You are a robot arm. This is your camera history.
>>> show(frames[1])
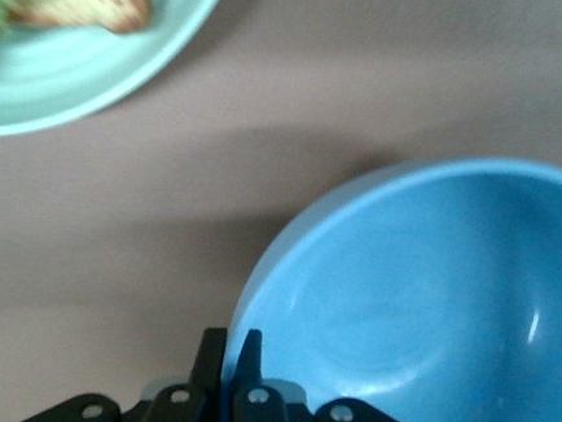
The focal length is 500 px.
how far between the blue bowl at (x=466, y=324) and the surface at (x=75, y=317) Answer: The distance is about 0.166 m.
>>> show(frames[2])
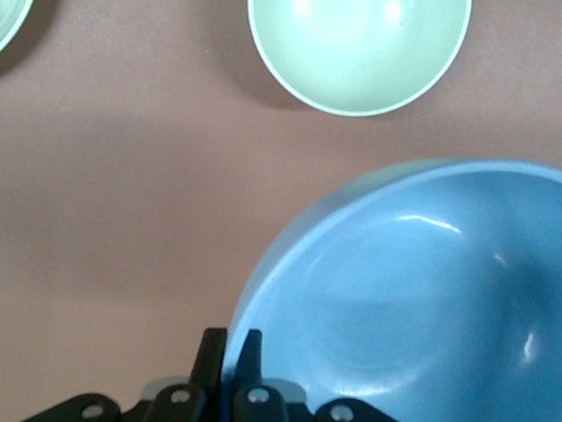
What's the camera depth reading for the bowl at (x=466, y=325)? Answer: Somewhere near 0.198 m.
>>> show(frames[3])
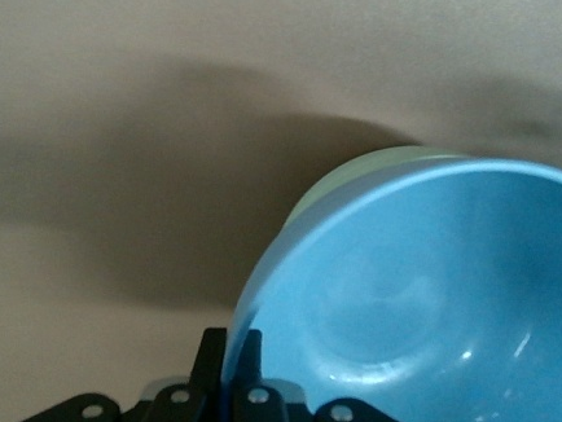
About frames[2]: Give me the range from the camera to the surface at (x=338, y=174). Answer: Approximately 0.379 m.
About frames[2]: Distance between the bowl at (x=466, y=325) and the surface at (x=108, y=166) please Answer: Approximately 0.268 m.
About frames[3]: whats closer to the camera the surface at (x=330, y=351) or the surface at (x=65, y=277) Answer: The nearer one is the surface at (x=330, y=351).
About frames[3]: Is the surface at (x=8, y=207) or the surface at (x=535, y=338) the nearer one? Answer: The surface at (x=535, y=338) is the nearer one.
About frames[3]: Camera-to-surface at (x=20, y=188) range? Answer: Approximately 0.231 m.
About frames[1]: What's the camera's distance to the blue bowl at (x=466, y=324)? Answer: Approximately 0.198 m.
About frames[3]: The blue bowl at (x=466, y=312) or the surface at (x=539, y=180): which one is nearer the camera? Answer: The surface at (x=539, y=180) is the nearer one.
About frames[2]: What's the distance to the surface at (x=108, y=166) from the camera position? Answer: 0.361 m.
